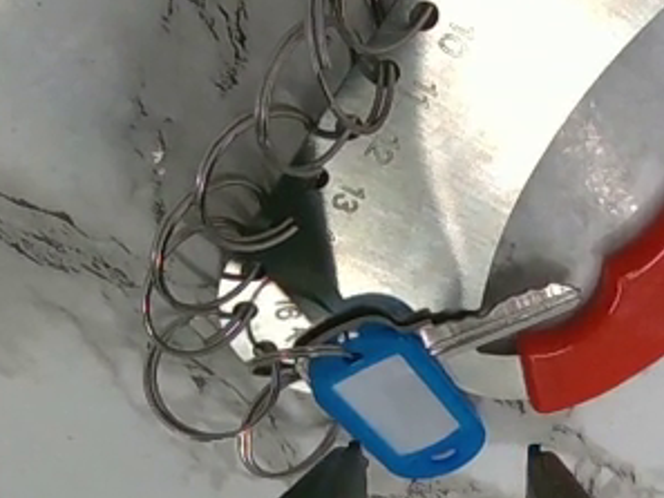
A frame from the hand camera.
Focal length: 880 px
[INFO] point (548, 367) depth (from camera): 17 cm
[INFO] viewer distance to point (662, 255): 15 cm
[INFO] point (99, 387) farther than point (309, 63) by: 3 cm
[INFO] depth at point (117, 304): 16 cm
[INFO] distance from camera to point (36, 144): 14 cm
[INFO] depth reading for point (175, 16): 13 cm
